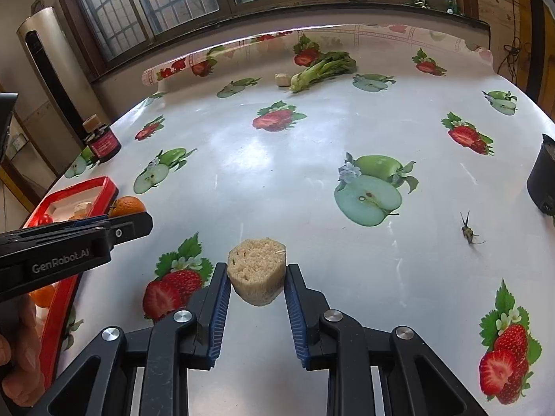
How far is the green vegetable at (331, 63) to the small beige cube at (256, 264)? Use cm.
40.3 cm
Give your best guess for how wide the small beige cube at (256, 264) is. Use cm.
2.7 cm
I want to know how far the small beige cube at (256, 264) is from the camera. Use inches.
4.4 in
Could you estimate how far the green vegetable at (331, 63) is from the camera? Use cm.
36.3 cm
